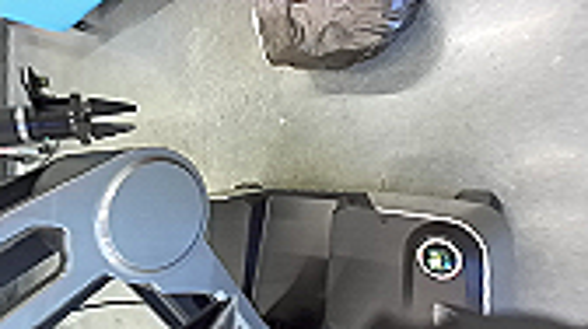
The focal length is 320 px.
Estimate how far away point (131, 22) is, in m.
1.481
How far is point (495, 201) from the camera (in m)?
0.556
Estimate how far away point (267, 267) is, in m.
0.649
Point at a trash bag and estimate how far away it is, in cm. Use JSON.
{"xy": [320, 33], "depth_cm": 64.6}
